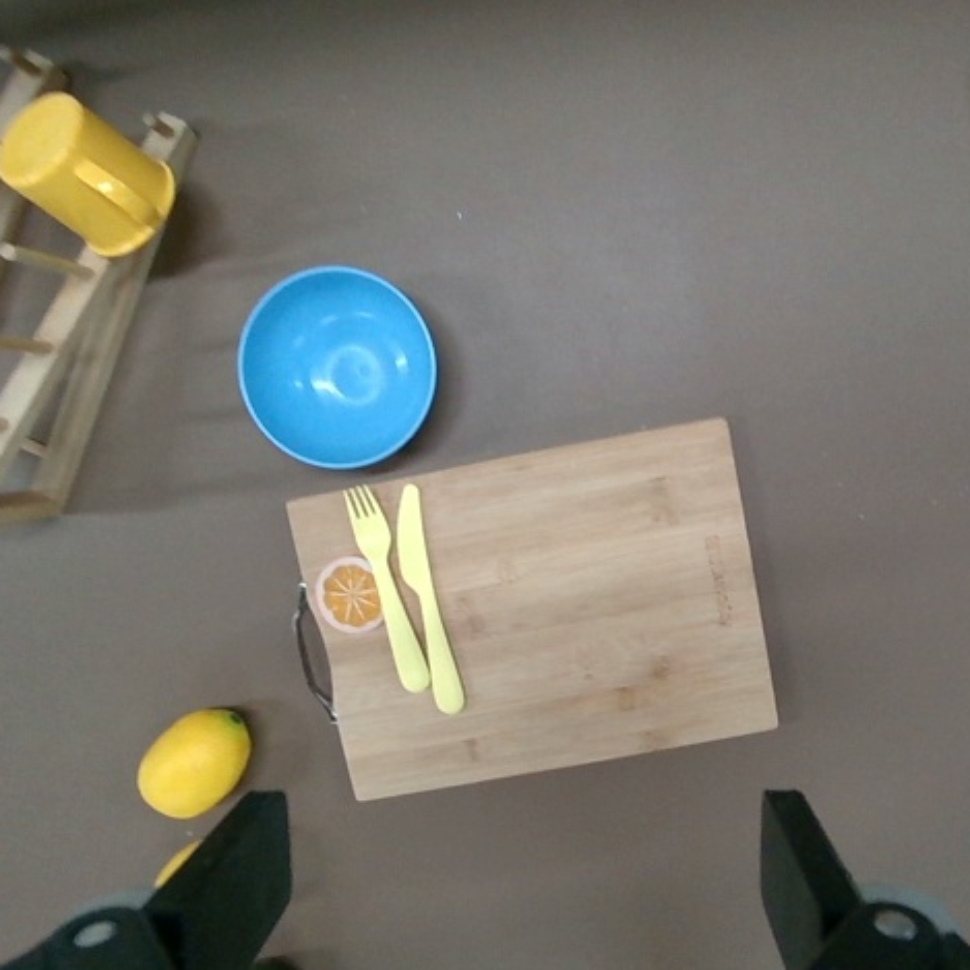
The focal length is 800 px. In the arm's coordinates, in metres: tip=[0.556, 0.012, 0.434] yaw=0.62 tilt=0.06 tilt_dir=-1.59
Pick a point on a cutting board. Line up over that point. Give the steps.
Cutting board: pixel (596, 578)
Where the gripper would land: (585, 510)
Gap right in the picture ≈ 0.008 m
Gap up in the picture ≈ -0.050 m
Picture right, in the arm's axes = (cos(yaw), sin(yaw)) = (cos(0.62), sin(0.62)) = (0.814, 0.581)
Picture up, in the arm's axes = (-sin(yaw), cos(yaw)) = (-0.581, 0.814)
Move = gap right * picture right + gap up * picture up = 0.008 * (0.814, 0.581) + (-0.050) * (-0.581, 0.814) = (0.036, -0.036) m
Target = tip + move = (0.556, 0.012) + (0.036, -0.036) = (0.592, -0.024) m
Length of the move = sqrt(0.036^2 + (-0.036)^2) = 0.051 m
Lined up already (within 0.02 m)? 0.051 >= 0.02, so no
